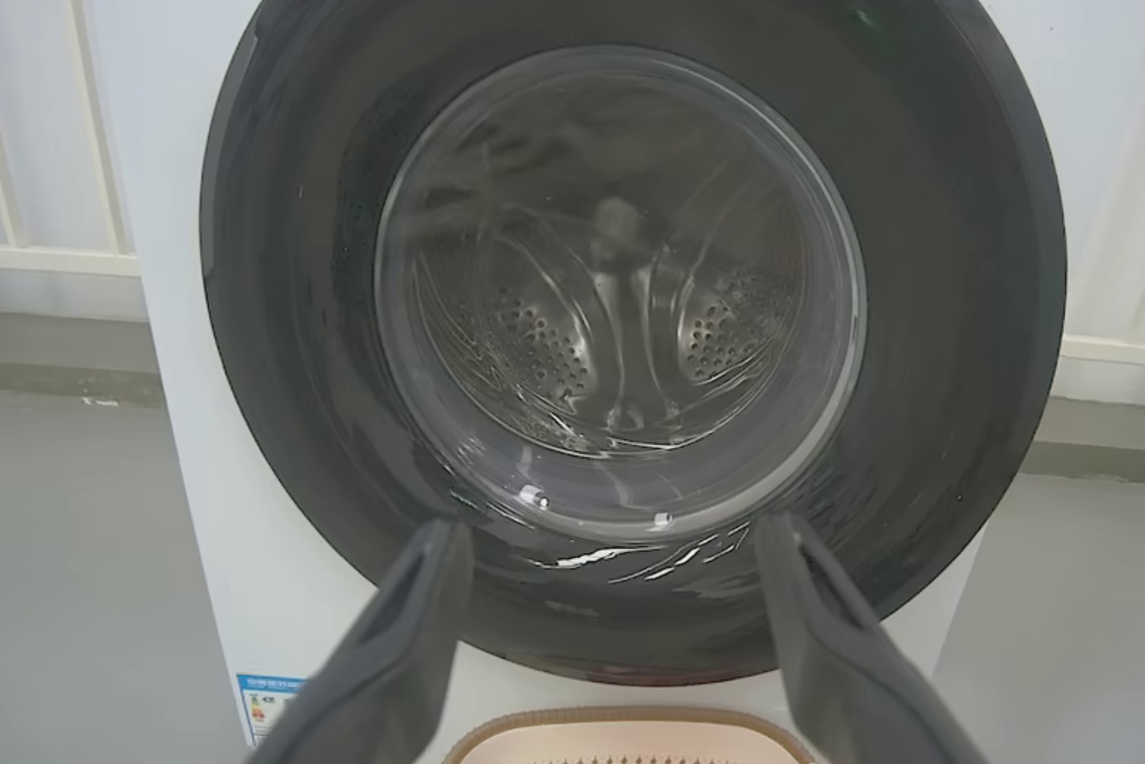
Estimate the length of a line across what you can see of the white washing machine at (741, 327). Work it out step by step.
Actual span: about 52.9 cm
Opposite edges: (153, 327), (1059, 327)
Span in pixels = 1059 - 153 = 906 px
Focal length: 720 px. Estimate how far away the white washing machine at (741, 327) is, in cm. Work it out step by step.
Depth = focal length * actual span / span in pixels = 720 * 52.9 / 906 = 42.0 cm
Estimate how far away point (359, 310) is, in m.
0.45
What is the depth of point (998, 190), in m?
0.35
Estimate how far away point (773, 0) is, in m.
0.35
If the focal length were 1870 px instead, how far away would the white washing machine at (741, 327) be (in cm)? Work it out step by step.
Depth = focal length * actual span / span in pixels = 1870 * 52.9 / 906 = 109.2 cm
